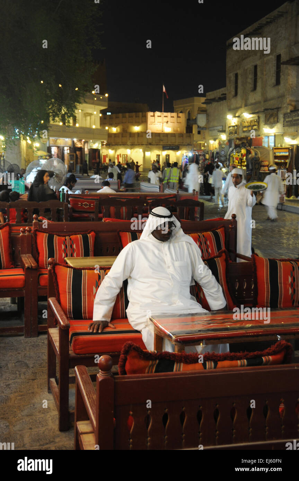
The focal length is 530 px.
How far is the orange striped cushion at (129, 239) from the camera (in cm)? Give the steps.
Edges: (119, 234), (141, 234)
Actual size ≈ 25.3 cm
Apparent size = 141 - 119 = 22 px
Distance = focal length * actual size / apparent size = 530 * 25.3 / 22 = 609.5 cm
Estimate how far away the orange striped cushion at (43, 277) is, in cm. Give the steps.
Edges: (43, 269), (43, 286)
Actual size ≈ 18.9 cm
Apparent size = 286 - 269 = 17 px
Distance = focal length * actual size / apparent size = 530 * 18.9 / 17 = 589.2 cm
